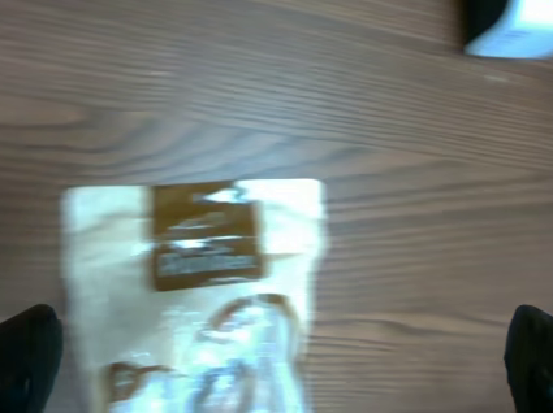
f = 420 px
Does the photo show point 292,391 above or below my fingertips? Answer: below
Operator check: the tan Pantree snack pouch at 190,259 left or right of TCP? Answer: left
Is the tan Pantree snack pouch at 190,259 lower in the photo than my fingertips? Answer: no
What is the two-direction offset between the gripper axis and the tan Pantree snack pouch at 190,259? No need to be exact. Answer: left 0.05 m and down 0.08 m
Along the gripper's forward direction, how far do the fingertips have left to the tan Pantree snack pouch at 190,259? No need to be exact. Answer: 0.13 m
